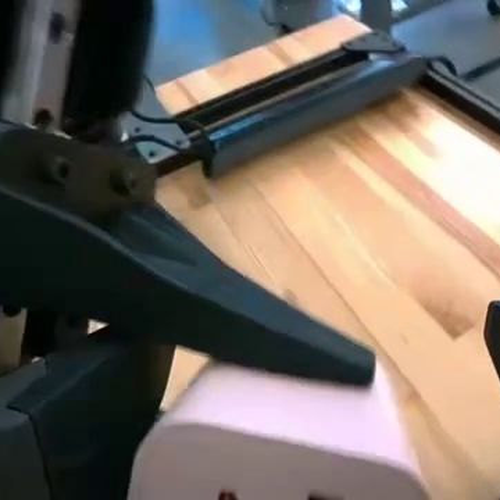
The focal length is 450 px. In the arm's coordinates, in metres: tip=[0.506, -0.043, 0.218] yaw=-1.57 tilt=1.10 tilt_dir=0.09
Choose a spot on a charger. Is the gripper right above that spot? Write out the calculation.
Charger: pixel (281, 438)
Going straight down, the gripper lands: below the picture
Error right in the picture ≈ -0.008 m
Error up in the picture ≈ -0.039 m, ignoring height (the point only appears above the landing spot because of the viewpoint)
Picture right, in the arm's axes = (cos(yaw), sin(yaw)) = (cos(-1.57), sin(-1.57)) = (0.001, -1.000)
Picture up, in the arm's axes = (-sin(yaw), cos(yaw)) = (1.000, 0.001)
Move = error right × picture right + error up × picture up = -0.008 × (0.001, -1.000) + (-0.039) × (1.000, 0.001) = (-0.039, 0.008) m
Target = tip + move = (0.506, -0.043) + (-0.039, 0.008) = (0.467, -0.035) m
Distance to move = √((-0.039)² + 0.008²) = 0.040 m
Lined up (within 0.02 m)? 0.040 ≥ 0.02, so no
